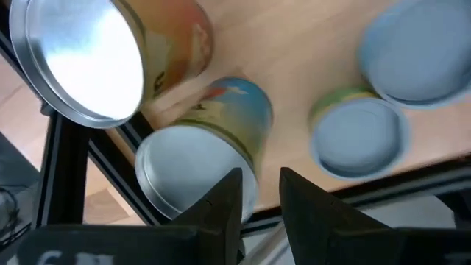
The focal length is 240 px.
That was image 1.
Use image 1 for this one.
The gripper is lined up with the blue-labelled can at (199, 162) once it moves 2.8 centimetres to the left and 0.5 centimetres up.
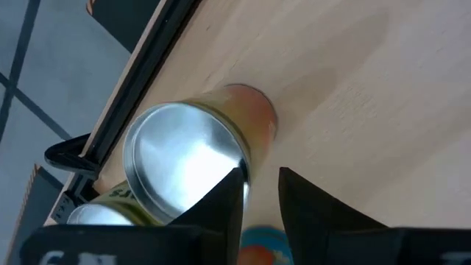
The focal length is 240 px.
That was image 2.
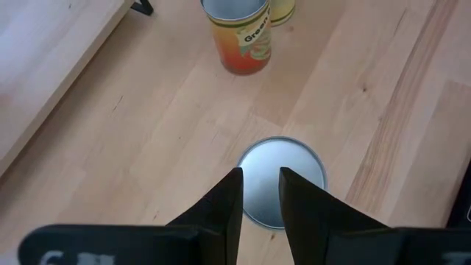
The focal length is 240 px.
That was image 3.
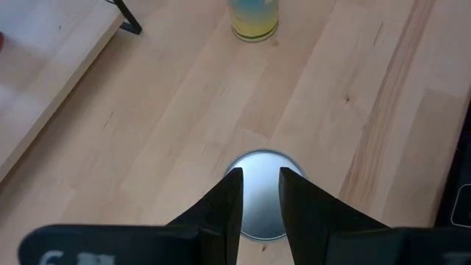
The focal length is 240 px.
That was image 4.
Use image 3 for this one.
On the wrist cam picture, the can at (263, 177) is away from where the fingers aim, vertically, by 3.3 centimetres down.
